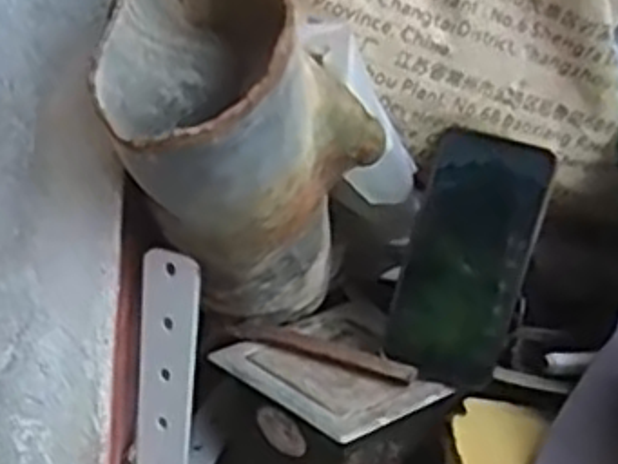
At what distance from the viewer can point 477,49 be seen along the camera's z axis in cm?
68.7

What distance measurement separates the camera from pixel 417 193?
2.352ft

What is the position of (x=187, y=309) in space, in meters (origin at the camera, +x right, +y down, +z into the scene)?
(-0.079, 0.050, 0.653)

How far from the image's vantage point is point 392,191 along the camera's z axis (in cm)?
70.4

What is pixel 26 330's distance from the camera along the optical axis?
0.614 m

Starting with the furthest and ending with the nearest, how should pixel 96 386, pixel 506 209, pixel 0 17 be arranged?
pixel 506 209 → pixel 96 386 → pixel 0 17

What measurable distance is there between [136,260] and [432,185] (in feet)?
0.692

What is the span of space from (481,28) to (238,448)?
0.340 meters

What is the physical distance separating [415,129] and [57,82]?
0.256 m

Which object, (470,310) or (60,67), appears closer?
(60,67)

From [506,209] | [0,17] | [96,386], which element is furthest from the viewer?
[506,209]

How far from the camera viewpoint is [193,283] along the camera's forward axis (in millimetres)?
643

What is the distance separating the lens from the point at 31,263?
0.594 metres

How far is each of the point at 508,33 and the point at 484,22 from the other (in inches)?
0.75

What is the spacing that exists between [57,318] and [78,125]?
4.81 inches

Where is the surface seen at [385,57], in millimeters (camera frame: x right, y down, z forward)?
(48, -112, 672)

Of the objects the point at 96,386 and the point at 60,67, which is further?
the point at 96,386

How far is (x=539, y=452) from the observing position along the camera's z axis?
0.650 m

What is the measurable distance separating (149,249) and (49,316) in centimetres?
7.5

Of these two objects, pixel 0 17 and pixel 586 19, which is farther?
pixel 586 19

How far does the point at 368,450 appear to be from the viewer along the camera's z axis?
2.209 ft

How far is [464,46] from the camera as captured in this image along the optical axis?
68.4 cm

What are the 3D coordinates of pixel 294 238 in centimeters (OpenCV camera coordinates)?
(-0.9, 0.4, 63.2)
